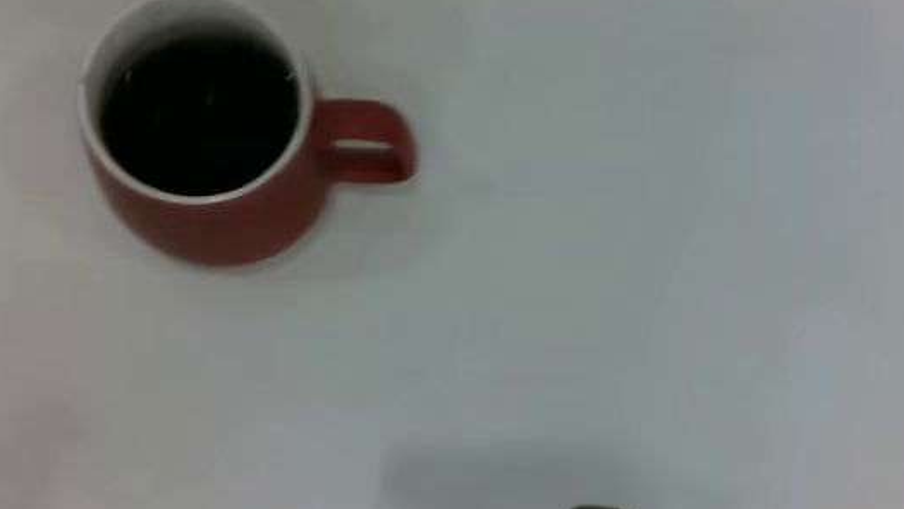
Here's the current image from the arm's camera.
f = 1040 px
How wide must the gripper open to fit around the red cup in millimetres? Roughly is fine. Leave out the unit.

106

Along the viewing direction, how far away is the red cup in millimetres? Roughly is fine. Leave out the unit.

393

